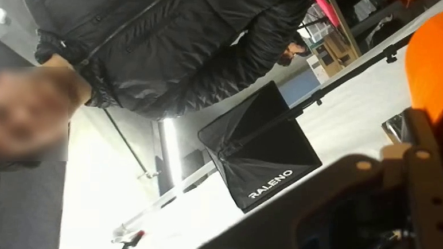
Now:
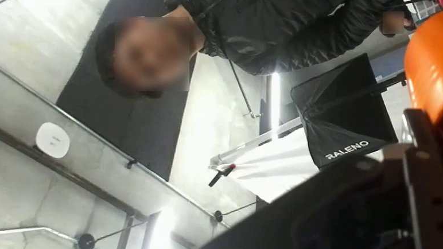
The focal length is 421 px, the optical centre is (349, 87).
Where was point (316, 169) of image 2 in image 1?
[239, 213]
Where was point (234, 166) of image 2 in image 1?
[143, 232]
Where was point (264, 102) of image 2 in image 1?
[160, 159]
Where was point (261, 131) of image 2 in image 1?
[162, 191]
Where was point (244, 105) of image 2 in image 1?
[136, 166]
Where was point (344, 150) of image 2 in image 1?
[267, 184]
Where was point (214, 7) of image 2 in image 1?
[99, 51]
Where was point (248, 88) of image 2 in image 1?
[138, 147]
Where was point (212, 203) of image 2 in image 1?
out of view
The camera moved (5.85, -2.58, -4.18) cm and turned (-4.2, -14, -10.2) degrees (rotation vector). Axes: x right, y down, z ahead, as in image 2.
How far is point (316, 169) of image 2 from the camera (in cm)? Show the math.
Match in image 1: (239, 213)
Lens distortion: small
Without the rotation = (239, 213) rotated by (4.2, 14, 10.2) degrees = (328, 165)
Disparity in x = 328 - 316 = 12 px
Pixels from centre = 328 - 349 = -21 px
Depth = (focal length * move right - pixels from centre * move ahead) / disparity = (421 * 5.85 - (-21) * (-4.18)) / 12 = (2462.85 - 87.78) / 12 = 2375.07 / 12 = 197.9 cm
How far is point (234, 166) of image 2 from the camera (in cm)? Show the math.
Match in image 1: (143, 232)
Lens distortion: small
Without the rotation = (143, 232) rotated by (4.2, 14, 10.2) degrees = (244, 162)
Disparity in x = 244 - 234 = 10 px
Pixels from centre = 244 - 349 = -105 px
Depth = (focal length * move right - pixels from centre * move ahead) / disparity = (421 * 5.85 - (-105) * (-4.18)) / 10 = (2462.85 - 438.9) / 10 = 2023.95 / 10 = 202.4 cm
